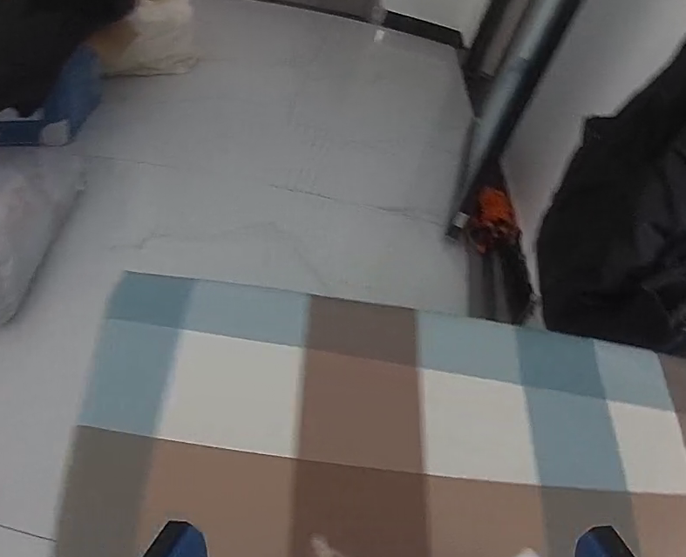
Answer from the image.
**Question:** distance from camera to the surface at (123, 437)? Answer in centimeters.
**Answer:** 21.7 cm

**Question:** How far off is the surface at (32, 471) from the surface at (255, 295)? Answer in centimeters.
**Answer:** 50.3 cm

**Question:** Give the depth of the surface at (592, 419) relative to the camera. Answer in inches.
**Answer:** 11.3 in

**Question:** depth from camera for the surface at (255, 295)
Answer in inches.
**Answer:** 11.5 in

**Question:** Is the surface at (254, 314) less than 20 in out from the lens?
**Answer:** Yes

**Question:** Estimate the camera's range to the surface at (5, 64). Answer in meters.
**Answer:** 0.707 m

